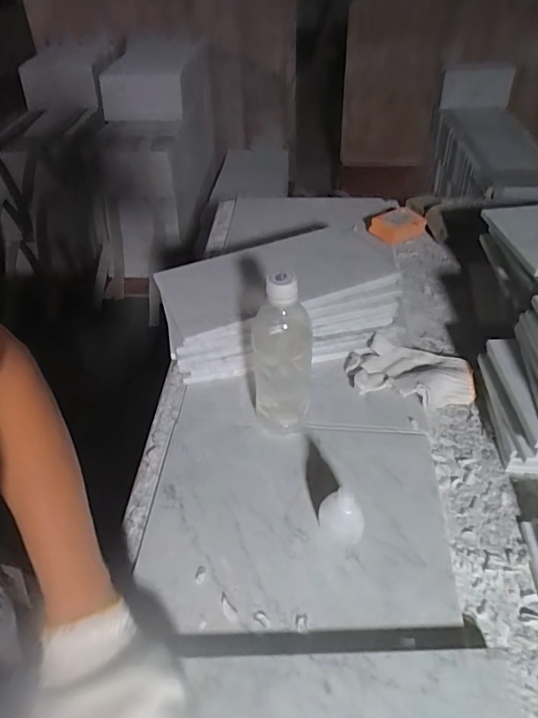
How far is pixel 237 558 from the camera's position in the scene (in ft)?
1.526

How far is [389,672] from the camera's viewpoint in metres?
0.380

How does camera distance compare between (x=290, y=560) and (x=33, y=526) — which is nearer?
(x=33, y=526)

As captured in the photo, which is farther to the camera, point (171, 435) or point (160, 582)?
point (171, 435)

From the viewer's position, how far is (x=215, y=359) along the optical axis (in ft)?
2.041

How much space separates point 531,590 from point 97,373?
6.183ft

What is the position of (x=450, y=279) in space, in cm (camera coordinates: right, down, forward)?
(30.4, -13.4, 80.2)

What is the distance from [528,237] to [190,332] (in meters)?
0.472

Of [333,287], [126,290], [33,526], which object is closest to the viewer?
[33,526]

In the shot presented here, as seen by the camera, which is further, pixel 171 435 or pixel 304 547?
pixel 171 435

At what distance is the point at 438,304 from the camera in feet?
2.480

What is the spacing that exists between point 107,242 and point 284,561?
158.4 centimetres

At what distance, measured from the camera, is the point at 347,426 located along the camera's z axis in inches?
22.76

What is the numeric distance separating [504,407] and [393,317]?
0.187 metres

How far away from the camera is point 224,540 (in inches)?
18.74

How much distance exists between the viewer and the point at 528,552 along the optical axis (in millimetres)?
469

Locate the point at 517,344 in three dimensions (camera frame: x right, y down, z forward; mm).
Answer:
(296, -17, 570)

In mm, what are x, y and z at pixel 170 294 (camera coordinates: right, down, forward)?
(-132, -86, 639)

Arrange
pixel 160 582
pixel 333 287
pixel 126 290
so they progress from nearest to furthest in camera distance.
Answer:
1. pixel 160 582
2. pixel 333 287
3. pixel 126 290

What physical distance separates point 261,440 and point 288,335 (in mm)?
140

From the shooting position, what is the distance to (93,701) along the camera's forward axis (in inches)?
13.10

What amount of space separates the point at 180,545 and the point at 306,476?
0.152 metres

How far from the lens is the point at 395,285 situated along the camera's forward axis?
0.657 meters
